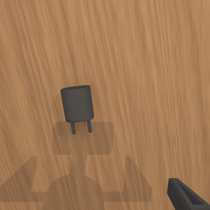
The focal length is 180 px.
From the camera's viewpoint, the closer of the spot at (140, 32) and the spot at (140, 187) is the spot at (140, 32).
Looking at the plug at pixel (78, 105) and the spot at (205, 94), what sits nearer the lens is the plug at pixel (78, 105).
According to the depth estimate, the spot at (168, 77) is 21.1 cm from the camera.
